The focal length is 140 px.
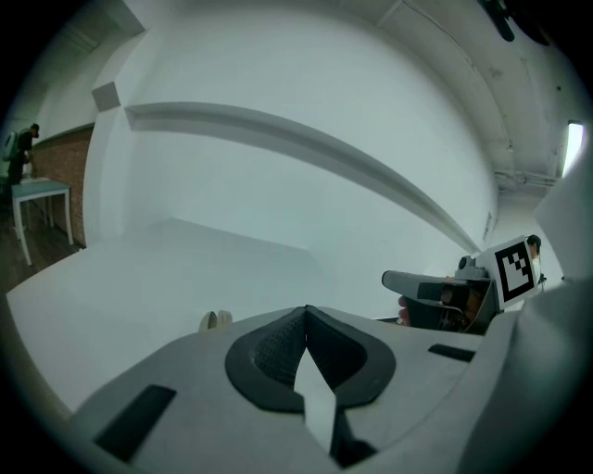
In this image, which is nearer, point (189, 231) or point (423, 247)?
point (189, 231)

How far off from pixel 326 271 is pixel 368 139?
0.977m

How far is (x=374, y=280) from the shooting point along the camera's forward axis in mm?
1222

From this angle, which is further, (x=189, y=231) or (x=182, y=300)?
(x=189, y=231)

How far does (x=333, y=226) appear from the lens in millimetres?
984

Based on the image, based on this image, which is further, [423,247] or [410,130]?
[423,247]

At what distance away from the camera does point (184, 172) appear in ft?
2.321

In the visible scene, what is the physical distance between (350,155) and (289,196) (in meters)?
0.490

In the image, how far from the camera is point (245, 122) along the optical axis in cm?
68.0

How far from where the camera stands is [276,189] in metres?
0.847

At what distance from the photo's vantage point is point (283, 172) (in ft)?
2.692

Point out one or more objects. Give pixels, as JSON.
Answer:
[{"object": "case", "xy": [215, 321]}]

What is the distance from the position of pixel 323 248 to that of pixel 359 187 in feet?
1.694

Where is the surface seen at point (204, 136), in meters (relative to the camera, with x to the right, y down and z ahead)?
(-0.611, -0.638, 0.661)

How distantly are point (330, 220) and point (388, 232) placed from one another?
0.559 m

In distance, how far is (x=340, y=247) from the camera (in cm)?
104.7

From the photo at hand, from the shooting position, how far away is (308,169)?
0.838 metres

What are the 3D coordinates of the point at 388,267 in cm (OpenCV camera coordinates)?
(83.3, 28.2, 120.7)
